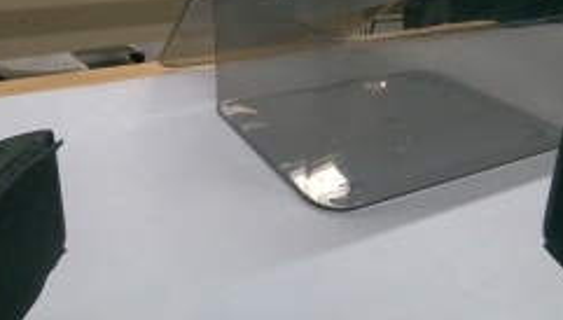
The range from the camera to the surface at (87, 265) is 236 millimeters.
Of the pair the surface at (286, 122) and the surface at (36, 122), the one farther out is the surface at (36, 122).
The surface at (197, 71) has a depth from the camera of 461 millimeters.
The estimated depth of the surface at (311, 17) from the camera is 405 millimeters.
From the viewpoint of this photo, the surface at (174, 8) is 1483 millimeters away.
